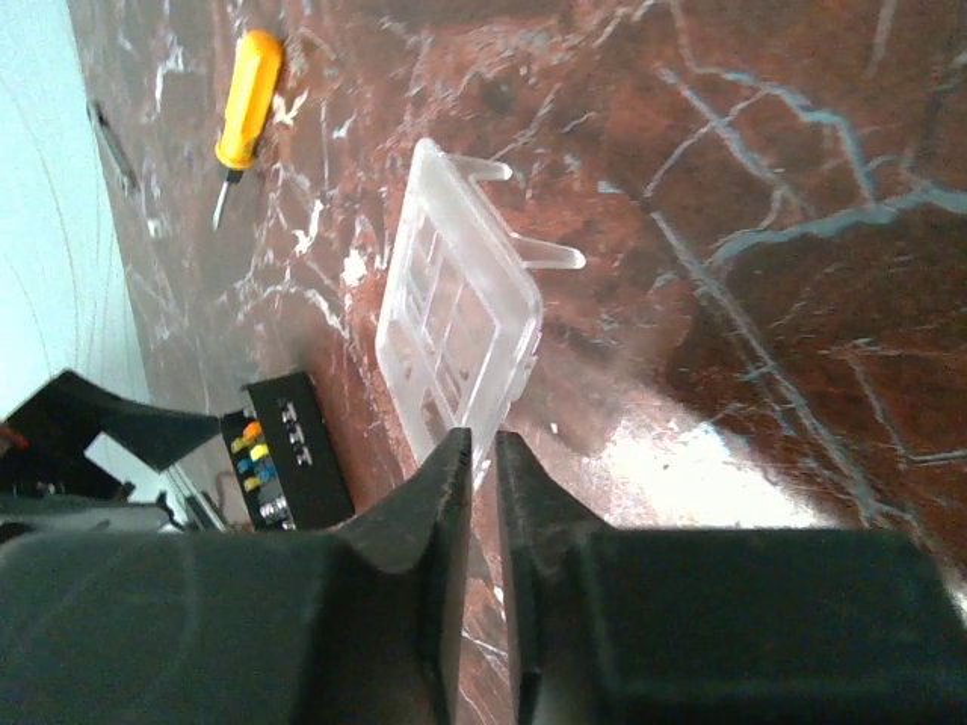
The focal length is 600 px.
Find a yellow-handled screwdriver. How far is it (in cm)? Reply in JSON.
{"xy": [257, 52], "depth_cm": 25.5}
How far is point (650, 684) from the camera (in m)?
0.029
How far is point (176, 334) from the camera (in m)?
0.560
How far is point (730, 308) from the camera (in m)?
0.128
